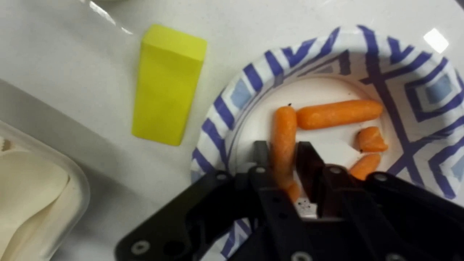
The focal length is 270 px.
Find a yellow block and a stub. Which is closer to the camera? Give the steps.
Yellow block: pixel (168, 87), depth ≈ 13.9 cm
Stub: pixel (372, 140), depth ≈ 16.6 cm
Comparison: 13.9 < 16.6
Closer: yellow block
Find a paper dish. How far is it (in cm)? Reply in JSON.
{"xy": [424, 83], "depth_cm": 13.4}
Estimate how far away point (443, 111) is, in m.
0.135
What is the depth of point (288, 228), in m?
0.081
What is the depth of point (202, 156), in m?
0.135
